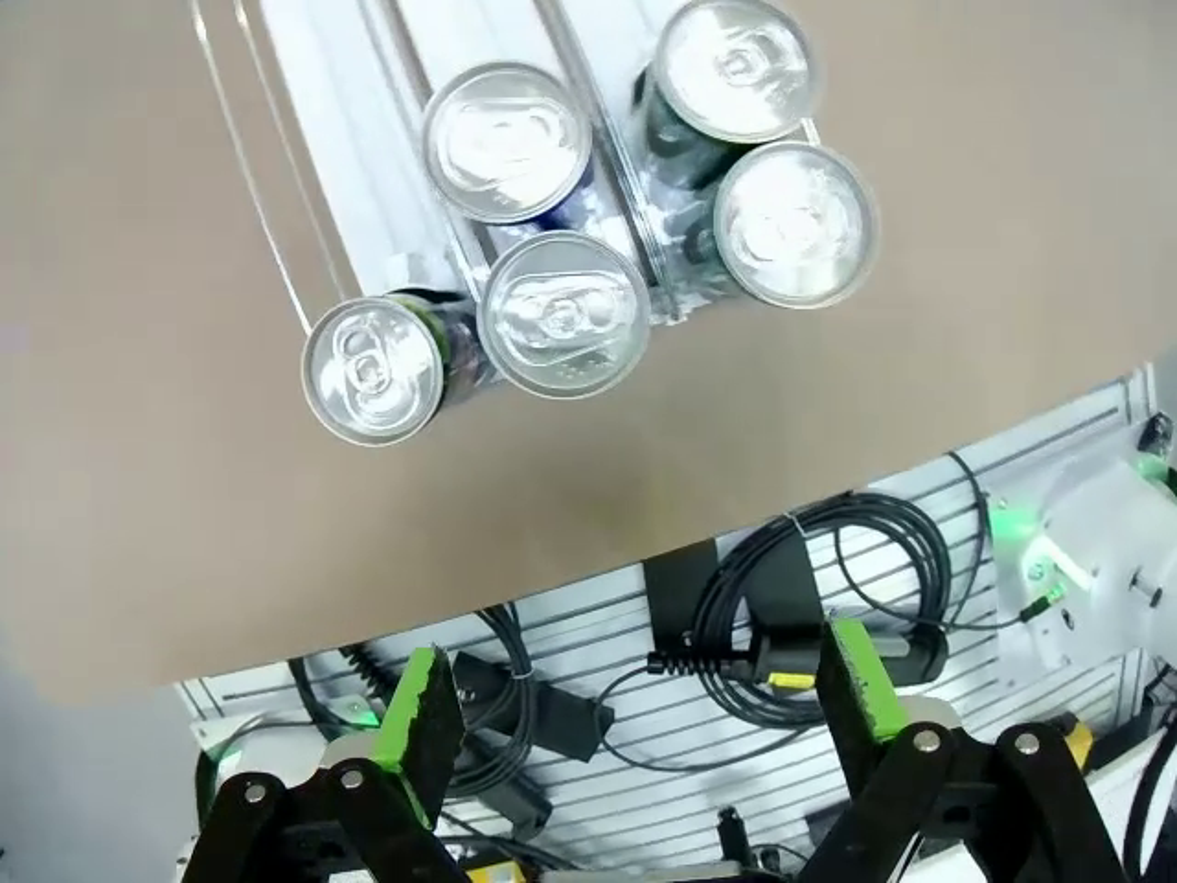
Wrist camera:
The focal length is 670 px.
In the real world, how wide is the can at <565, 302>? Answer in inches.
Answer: 2.0
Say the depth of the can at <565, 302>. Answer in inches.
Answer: 7.6
